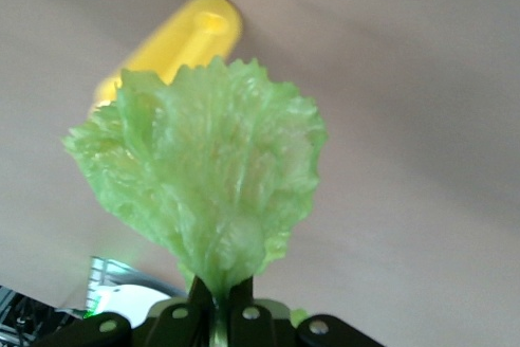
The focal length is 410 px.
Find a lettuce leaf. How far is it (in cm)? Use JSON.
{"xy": [202, 159], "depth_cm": 13.5}
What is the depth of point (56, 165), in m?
0.502
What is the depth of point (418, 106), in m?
0.331
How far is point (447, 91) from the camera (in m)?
0.316
